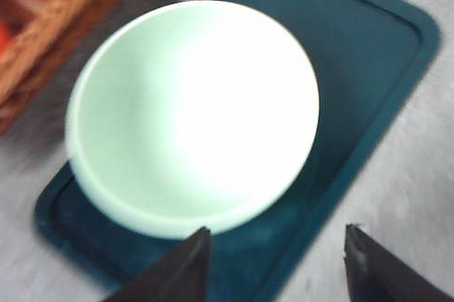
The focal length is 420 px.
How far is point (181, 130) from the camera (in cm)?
27.1
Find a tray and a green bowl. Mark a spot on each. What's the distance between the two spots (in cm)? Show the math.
Tray: at (371, 44), depth ≈ 28.5 cm
Green bowl: at (192, 110), depth ≈ 27.1 cm
Gap in the image plane ≈ 12.8 cm
Depth gap = 28.5 - 27.1 = 1.4 cm
Distance = sqrt(gap in the image plane^2 + depth gap^2) = sqrt(12.8^2 + 1.4^2) = 12.9 cm
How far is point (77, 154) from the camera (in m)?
0.214
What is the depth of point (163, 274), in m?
0.093
